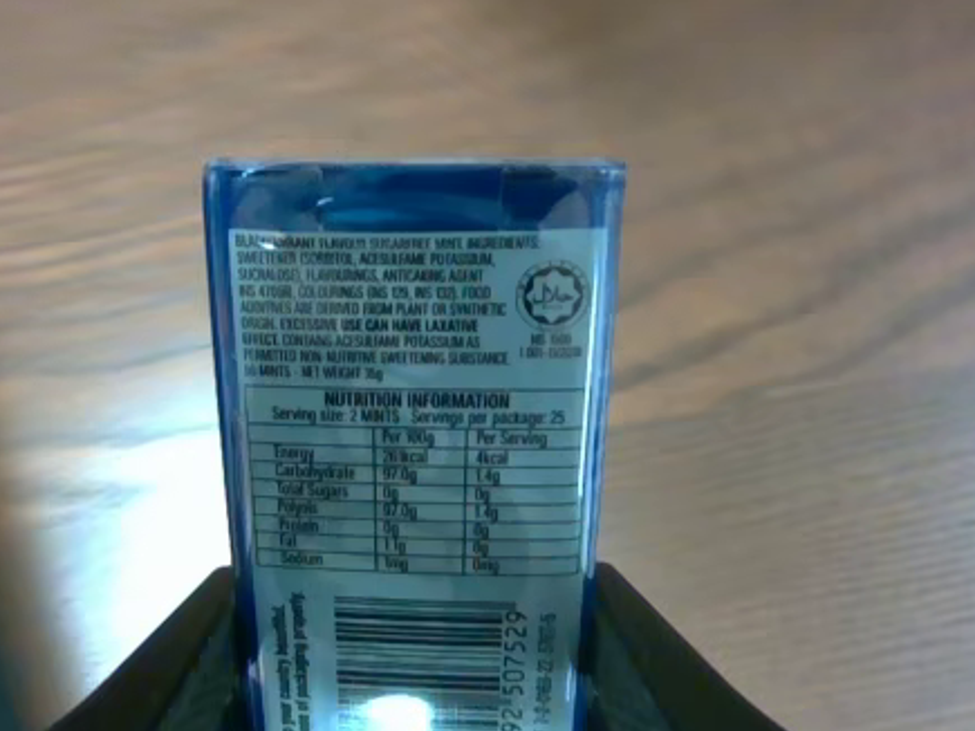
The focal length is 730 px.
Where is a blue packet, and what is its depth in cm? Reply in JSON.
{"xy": [415, 276], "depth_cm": 6.8}
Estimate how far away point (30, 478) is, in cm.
24.6
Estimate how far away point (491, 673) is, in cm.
7.9
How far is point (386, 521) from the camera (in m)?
0.074
